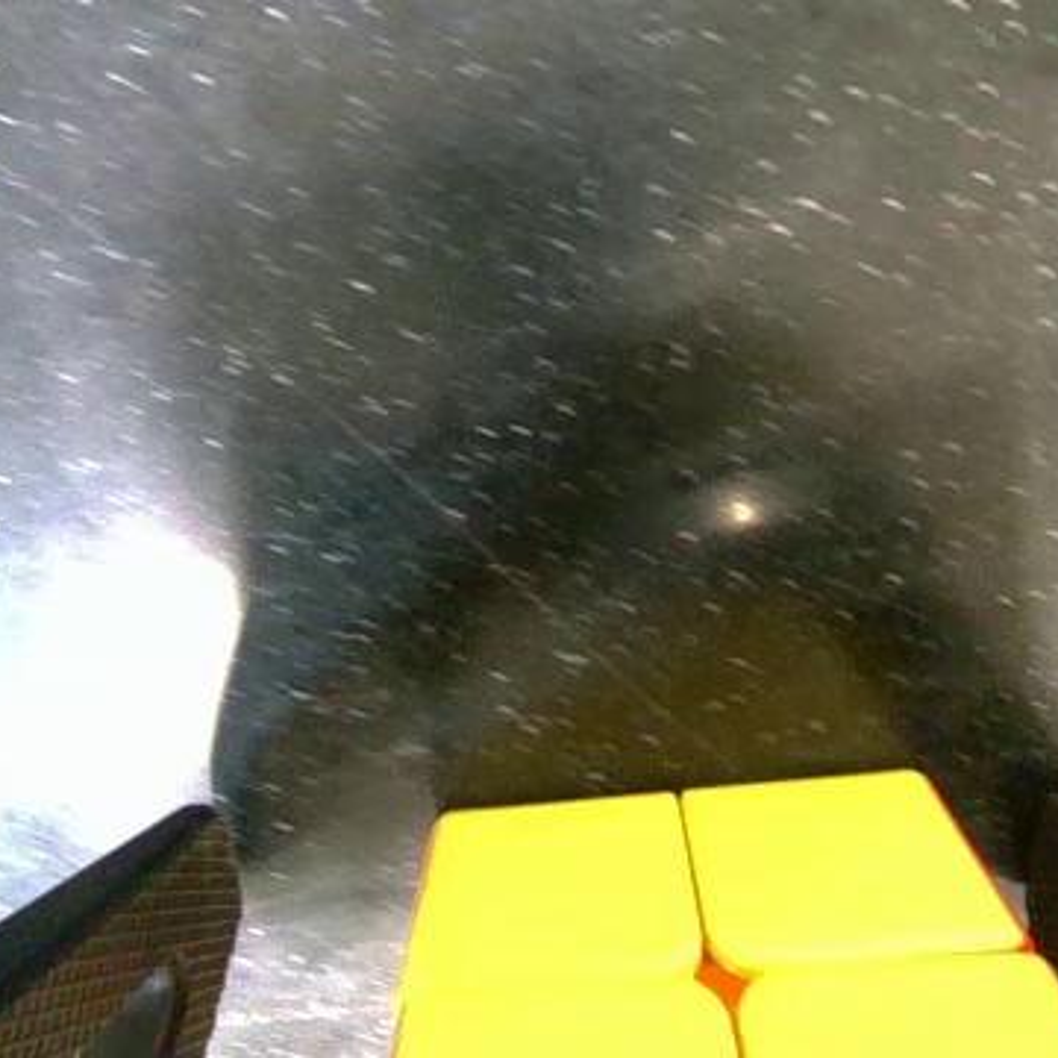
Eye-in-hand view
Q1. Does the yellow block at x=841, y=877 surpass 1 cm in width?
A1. yep

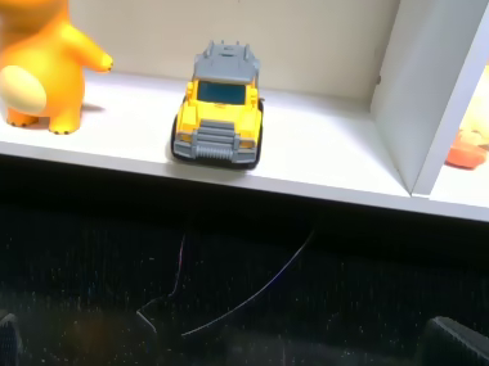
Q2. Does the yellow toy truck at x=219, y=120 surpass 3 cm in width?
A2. yep

